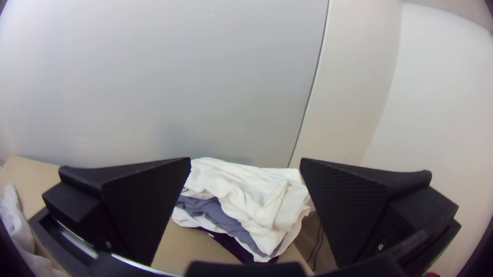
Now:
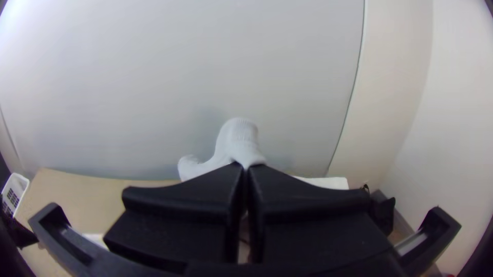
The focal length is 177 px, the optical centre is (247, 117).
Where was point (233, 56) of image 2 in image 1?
[198, 55]
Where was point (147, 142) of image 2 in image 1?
[113, 131]
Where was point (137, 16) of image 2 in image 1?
[119, 10]
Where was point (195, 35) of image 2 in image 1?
[167, 33]
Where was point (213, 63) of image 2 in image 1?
[179, 60]
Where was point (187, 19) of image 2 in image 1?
[162, 18]
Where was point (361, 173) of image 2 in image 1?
hidden
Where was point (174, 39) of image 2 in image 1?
[148, 35]
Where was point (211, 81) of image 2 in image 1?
[176, 77]
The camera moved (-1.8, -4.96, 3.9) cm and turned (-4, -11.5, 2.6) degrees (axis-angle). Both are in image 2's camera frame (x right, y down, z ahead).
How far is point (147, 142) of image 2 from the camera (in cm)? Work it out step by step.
Match in image 1: (113, 131)
Lens distortion: too large to triangulate
Depth ≈ 49.2 cm
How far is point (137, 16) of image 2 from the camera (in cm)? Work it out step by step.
Match in image 1: (119, 10)
Lens distortion: too large to triangulate
Depth ≈ 32.8 cm
